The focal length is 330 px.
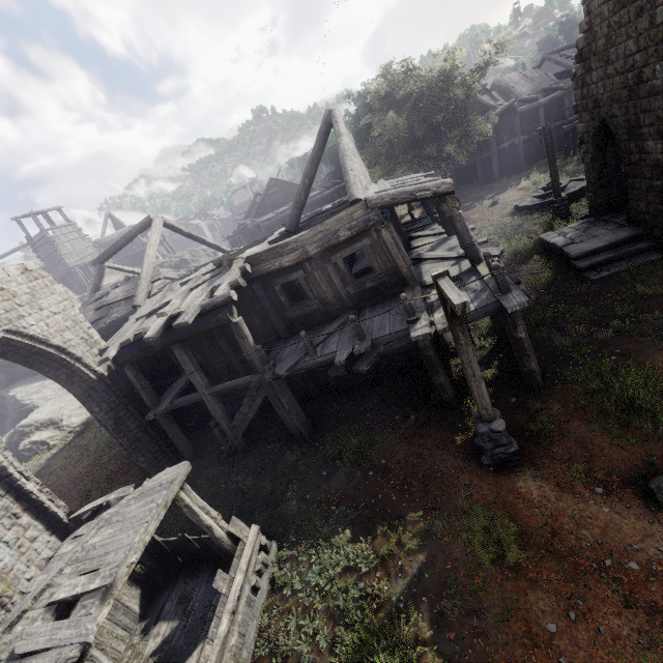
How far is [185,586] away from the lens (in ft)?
26.3

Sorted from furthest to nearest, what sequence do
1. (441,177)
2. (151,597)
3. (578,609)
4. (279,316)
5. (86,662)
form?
(441,177) → (279,316) → (151,597) → (578,609) → (86,662)

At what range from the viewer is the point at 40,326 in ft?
33.4

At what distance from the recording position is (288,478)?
386 inches

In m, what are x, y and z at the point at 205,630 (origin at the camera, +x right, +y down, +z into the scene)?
(-2.62, 6.21, 6.89)

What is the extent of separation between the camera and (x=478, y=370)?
662 centimetres

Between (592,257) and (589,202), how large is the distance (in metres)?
4.36

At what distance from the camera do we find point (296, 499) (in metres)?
8.99

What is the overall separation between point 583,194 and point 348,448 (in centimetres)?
2084

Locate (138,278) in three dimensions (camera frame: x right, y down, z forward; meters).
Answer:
(-8.40, -2.32, 14.41)

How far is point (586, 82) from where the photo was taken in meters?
12.5

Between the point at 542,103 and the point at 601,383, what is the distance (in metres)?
31.2

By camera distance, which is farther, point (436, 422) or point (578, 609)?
point (436, 422)

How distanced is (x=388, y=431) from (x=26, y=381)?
86.2 feet

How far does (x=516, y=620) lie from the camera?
5.25 m

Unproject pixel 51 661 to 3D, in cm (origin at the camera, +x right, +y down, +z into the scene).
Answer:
(-343, 404, 405)

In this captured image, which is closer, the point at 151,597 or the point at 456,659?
the point at 456,659

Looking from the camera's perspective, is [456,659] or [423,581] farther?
[423,581]

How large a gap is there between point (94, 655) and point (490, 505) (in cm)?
693

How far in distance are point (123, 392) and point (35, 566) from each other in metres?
5.72

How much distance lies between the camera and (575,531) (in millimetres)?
5875

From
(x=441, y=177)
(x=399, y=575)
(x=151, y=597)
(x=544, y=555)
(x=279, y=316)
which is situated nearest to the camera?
(x=544, y=555)

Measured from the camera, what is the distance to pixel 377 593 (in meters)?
6.18
